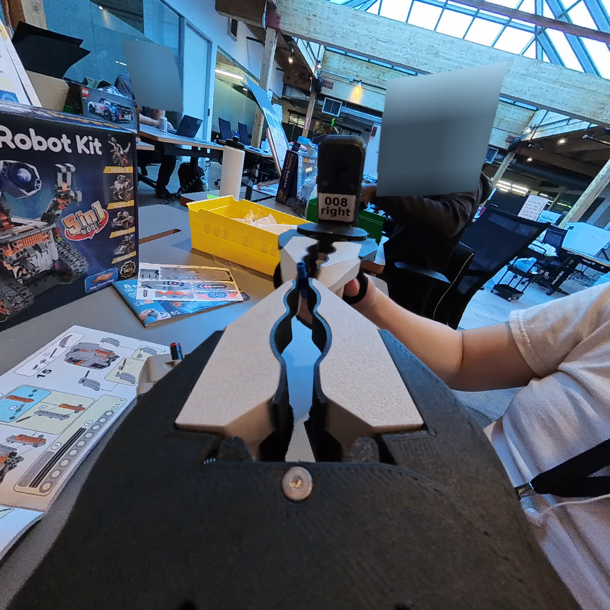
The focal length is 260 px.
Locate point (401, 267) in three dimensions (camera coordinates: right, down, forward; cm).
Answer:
(38.4, -15.2, 102.3)

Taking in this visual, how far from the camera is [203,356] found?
3.33 inches

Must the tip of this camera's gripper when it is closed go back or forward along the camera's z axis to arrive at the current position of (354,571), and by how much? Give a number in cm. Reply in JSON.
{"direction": "back", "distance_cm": 11.3}

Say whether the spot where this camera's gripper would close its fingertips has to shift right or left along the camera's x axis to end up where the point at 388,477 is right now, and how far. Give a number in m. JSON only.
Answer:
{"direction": "right", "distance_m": 0.017}

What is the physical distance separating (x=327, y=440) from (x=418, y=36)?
672.6 centimetres

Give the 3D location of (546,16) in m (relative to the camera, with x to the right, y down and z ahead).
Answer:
(3.764, -4.481, 3.982)

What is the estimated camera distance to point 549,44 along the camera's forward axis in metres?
4.666

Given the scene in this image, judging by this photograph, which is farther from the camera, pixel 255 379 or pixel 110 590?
pixel 255 379

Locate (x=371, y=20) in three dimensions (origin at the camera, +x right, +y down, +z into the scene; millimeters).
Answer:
(1182, -5077, 4567)

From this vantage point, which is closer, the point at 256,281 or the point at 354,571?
the point at 354,571

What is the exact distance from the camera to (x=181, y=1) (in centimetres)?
446.3

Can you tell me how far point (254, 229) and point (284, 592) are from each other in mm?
560

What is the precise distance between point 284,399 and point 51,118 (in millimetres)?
384

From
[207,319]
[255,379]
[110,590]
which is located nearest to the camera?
[110,590]

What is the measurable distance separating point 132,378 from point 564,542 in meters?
0.432

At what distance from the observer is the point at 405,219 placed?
924 millimetres

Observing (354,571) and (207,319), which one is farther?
(207,319)

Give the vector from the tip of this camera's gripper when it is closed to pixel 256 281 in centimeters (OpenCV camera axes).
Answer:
(-10.6, -3.6, 40.8)

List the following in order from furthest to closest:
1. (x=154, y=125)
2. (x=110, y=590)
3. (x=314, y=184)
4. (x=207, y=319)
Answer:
(x=154, y=125) > (x=314, y=184) > (x=207, y=319) > (x=110, y=590)

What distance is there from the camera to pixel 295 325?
1.523ft

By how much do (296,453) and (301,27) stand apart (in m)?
7.138

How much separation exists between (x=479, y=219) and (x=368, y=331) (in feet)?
5.398

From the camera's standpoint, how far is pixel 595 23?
4.067 meters

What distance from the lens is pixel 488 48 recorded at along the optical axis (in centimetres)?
433.0

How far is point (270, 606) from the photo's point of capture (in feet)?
0.122

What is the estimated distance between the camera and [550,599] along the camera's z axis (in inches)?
1.57

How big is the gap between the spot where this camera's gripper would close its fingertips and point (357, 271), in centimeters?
6.0
